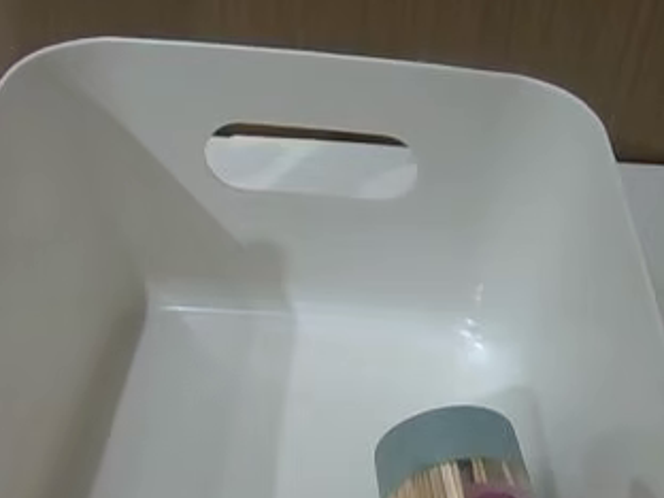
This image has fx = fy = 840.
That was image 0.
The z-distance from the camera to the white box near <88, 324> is 32.9 centimetres.
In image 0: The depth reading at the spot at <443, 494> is 25.1 centimetres.
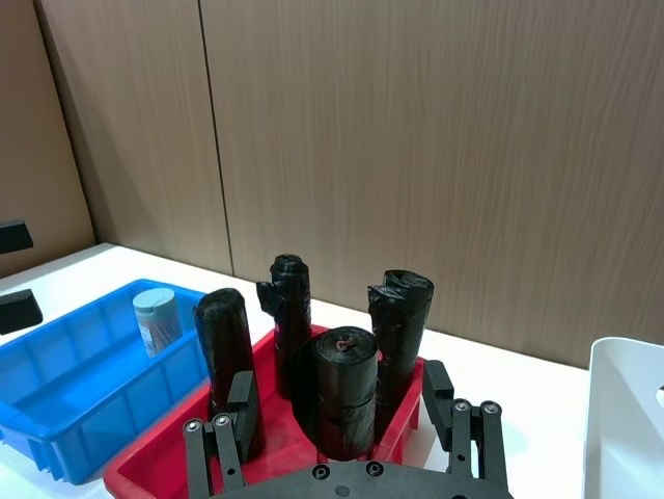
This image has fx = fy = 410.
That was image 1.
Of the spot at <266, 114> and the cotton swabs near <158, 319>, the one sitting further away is the spot at <266, 114>.
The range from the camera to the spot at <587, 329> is 48.0 centimetres.
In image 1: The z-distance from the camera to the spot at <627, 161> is 40.4 centimetres.
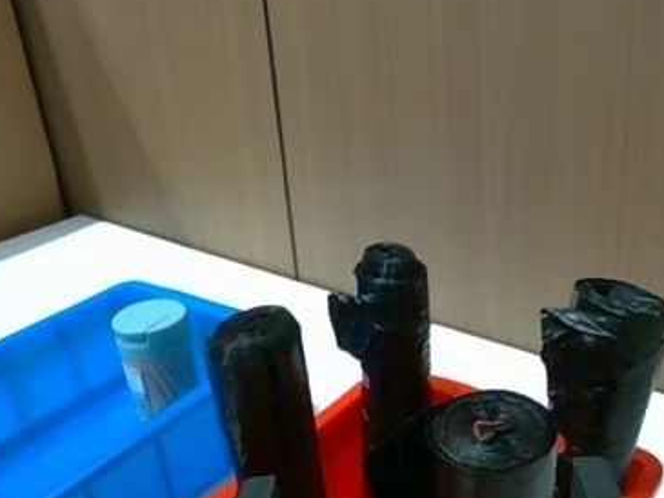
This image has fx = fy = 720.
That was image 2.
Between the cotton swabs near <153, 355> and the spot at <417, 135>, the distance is 26.4 centimetres.
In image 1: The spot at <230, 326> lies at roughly 32.7 centimetres from the camera.
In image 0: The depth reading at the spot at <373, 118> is 31.0 centimetres.
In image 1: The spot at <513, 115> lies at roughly 44.0 centimetres from the camera.
